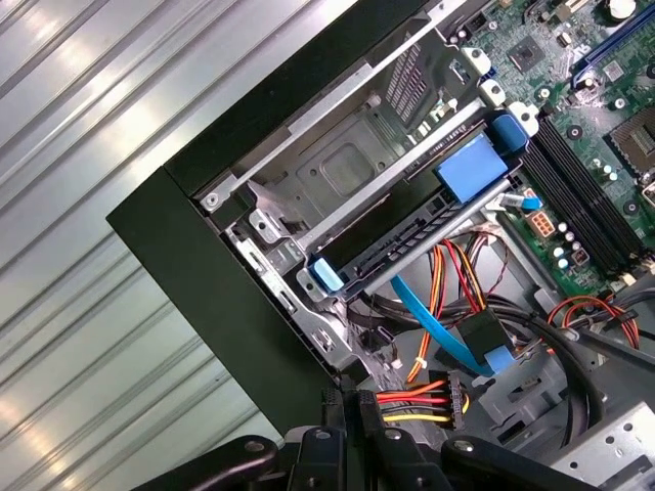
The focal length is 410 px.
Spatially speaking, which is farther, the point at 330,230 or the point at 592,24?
the point at 592,24

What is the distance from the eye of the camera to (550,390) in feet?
1.096

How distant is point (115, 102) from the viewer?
1.146 ft

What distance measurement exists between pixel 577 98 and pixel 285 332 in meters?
0.299

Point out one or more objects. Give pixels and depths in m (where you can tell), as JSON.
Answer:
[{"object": "blue data cable", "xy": [436, 332]}, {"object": "disk", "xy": [408, 239], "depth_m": 0.197}]

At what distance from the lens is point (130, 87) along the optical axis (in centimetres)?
34.8

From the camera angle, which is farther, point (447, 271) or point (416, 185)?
point (447, 271)

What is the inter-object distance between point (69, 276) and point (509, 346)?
0.372 meters

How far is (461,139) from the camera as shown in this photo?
18.8 cm

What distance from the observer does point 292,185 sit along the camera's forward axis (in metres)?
0.342

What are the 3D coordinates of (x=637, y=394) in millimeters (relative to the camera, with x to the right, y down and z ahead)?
(179, 83, 232)

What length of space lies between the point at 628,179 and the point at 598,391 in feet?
0.590

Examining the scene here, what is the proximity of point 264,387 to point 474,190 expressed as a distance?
0.130 meters

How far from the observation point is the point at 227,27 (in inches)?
13.43

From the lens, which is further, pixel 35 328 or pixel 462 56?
pixel 35 328

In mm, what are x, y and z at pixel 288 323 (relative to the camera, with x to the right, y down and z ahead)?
(-17, 32, 177)

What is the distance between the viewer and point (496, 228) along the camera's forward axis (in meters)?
0.322

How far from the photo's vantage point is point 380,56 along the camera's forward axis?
17.2cm
